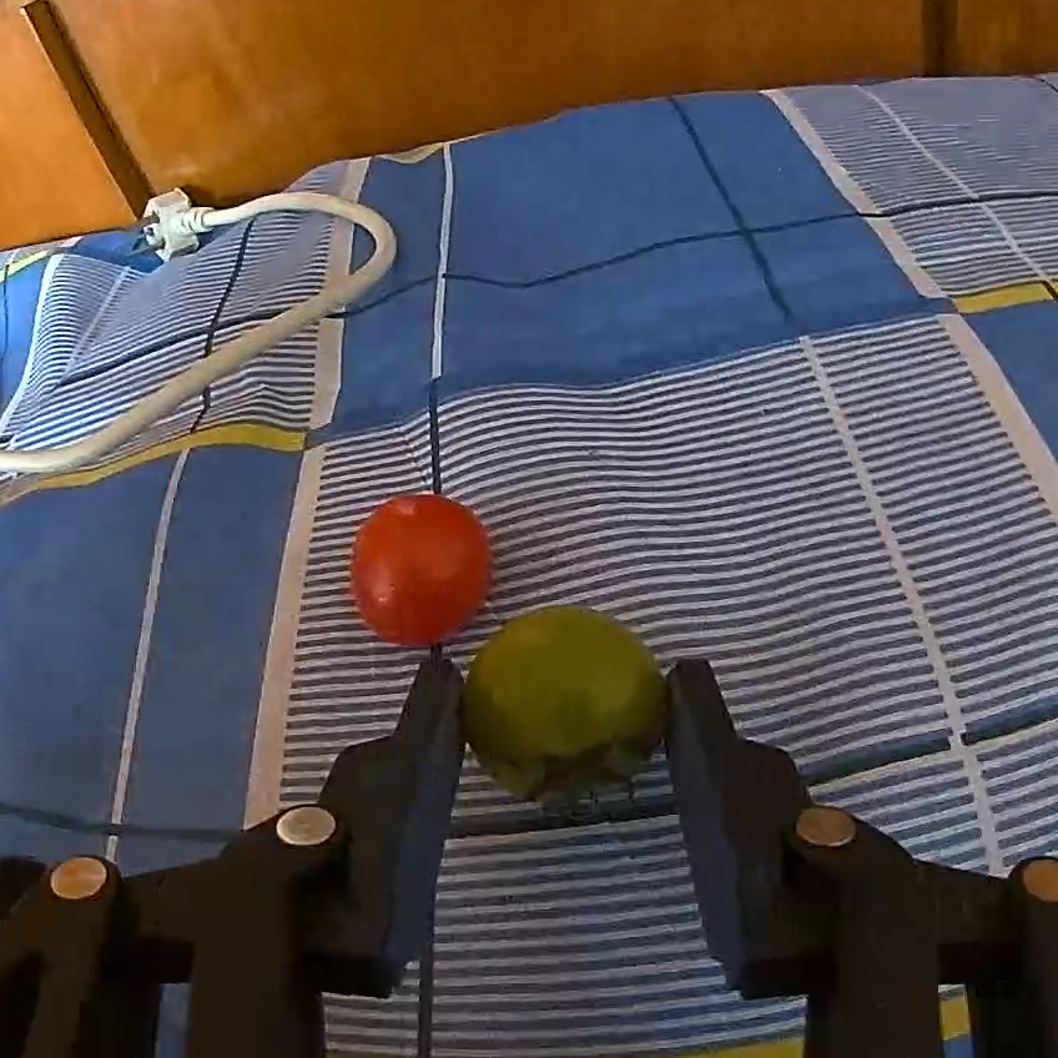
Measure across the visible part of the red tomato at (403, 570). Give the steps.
True span ≈ 2.9 cm
Opposite edges: (349, 570), (492, 570)
Apparent span = 492 − 349 = 143 px
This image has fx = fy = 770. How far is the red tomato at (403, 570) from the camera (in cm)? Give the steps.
Depth = focal length × true span ÷ apparent span = 770 × 2.9 ÷ 143 = 15.6 cm
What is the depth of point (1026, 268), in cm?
18.4
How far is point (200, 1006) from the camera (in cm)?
4.8
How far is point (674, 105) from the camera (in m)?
0.274
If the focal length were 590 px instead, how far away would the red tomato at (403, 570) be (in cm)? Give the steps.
Depth = focal length × true span ÷ apparent span = 590 × 2.9 ÷ 143 = 12.0 cm
